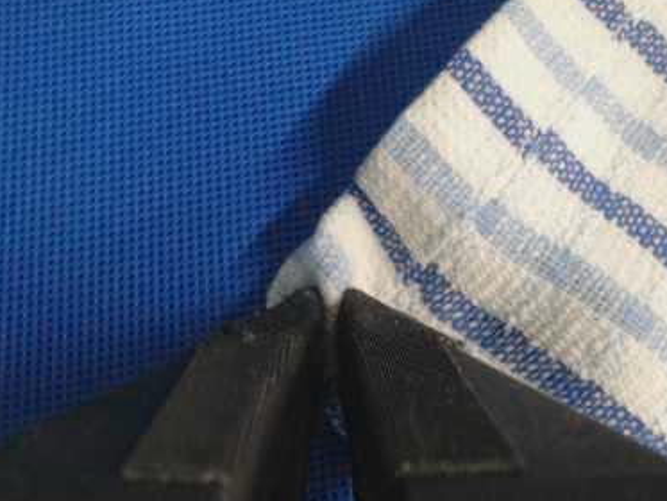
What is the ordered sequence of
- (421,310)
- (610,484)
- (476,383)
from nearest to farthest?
1. (610,484)
2. (476,383)
3. (421,310)

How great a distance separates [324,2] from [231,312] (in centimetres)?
5.3

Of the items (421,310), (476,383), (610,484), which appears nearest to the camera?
(610,484)

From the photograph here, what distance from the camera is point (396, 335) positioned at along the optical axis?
0.135 m

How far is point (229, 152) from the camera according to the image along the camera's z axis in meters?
0.172

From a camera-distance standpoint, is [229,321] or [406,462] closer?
[406,462]

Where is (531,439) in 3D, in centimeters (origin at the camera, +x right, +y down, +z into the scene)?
(1.7, 1.6, 9.8)

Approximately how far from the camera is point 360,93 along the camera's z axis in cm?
17.6

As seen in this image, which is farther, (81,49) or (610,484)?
(81,49)

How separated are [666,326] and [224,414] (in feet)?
0.256

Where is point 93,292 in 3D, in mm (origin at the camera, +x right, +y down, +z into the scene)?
(-35, 6, 164)

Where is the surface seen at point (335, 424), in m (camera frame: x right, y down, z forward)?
(0.000, 0.024, 0.158)

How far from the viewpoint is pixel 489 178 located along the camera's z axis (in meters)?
0.162

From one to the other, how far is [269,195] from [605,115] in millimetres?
51

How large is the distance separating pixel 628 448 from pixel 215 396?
39mm

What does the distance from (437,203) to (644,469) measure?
0.077 metres

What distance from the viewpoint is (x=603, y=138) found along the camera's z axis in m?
0.168

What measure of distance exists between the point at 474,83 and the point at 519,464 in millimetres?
85

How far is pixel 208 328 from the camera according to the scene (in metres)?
0.162

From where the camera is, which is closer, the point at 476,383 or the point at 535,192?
the point at 476,383

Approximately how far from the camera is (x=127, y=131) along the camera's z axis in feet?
0.568

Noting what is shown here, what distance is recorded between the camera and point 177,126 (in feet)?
0.570

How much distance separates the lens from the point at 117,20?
0.179m
